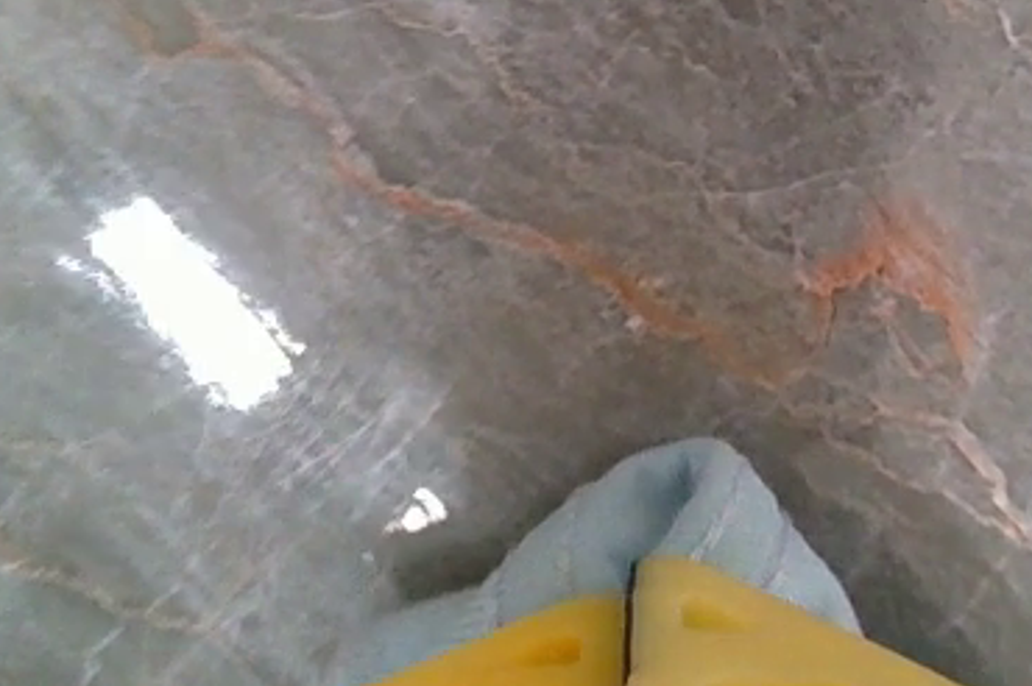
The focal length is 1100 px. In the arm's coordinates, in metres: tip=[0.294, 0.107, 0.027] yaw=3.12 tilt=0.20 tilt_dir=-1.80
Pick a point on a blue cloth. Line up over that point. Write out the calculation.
Blue cloth: pixel (679, 508)
Going straight down, the gripper lands at: (625, 572)
Gap right in the image ≈ 0.006 m
Gap up in the image ≈ 0.005 m
Image right, in the arm's axes = (cos(yaw), sin(yaw)) = (cos(3.12), sin(3.12)) = (-1.000, 0.022)
Image up, in the arm's axes = (-sin(yaw), cos(yaw)) = (-0.022, -1.000)
Move = gap right × image right + gap up × image up = 0.006 × (-1.000, 0.022) + 0.005 × (-0.022, -1.000) = (-0.006, -0.005) m
Target = tip + move = (0.294, 0.107) + (-0.006, -0.005) = (0.288, 0.102) m
Length of the move = √((-0.006)² + (-0.005)²) = 0.008 m
Lined up already (within 0.02 m)? 0.008 < 0.02, so yes
